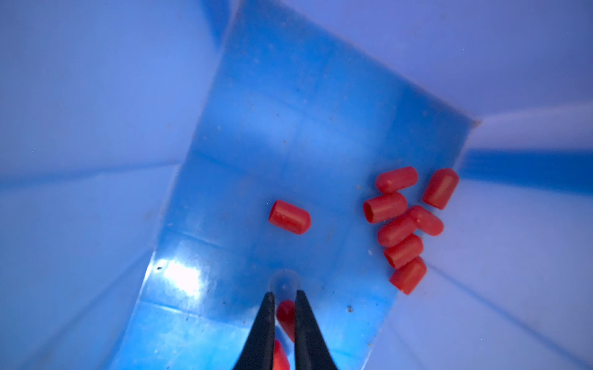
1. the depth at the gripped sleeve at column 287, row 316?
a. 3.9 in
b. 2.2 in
a.
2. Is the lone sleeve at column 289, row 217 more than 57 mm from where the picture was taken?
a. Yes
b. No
a.
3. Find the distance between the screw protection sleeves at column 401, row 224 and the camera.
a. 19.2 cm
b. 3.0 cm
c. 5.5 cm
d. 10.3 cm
d.
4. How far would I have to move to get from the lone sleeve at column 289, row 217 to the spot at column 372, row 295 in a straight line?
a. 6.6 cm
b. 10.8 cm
a.
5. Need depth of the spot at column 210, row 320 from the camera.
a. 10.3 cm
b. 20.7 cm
a.
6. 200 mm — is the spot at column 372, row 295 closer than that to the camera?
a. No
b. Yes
b.
